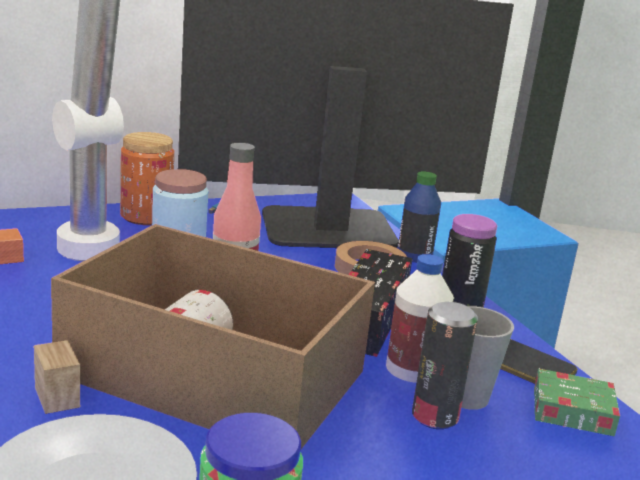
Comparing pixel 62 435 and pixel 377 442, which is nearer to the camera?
pixel 62 435

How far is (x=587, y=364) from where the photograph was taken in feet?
9.17

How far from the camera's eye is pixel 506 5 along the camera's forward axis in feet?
4.44

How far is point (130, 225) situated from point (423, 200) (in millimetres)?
477

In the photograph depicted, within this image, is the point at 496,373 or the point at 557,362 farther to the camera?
the point at 557,362

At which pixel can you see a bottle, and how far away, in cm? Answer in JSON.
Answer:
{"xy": [414, 316], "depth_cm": 99.0}

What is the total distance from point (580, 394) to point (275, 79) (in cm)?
67.6

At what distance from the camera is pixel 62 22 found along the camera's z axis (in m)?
1.33

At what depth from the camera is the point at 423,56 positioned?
1.36 metres

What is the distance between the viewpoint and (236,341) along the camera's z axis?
0.84 metres

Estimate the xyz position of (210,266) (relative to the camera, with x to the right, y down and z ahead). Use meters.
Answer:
(-0.137, 0.033, 1.066)

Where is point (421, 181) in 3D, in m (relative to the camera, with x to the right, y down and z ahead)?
(0.159, -0.091, 1.329)

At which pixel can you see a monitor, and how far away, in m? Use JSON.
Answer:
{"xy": [341, 101], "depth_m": 1.346}

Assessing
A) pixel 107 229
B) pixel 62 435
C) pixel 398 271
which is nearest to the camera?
pixel 62 435

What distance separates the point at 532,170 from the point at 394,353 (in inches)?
60.97

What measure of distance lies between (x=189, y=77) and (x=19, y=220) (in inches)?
14.10

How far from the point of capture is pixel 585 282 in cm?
343.2

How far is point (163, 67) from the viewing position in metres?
1.43

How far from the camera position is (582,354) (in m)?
2.86
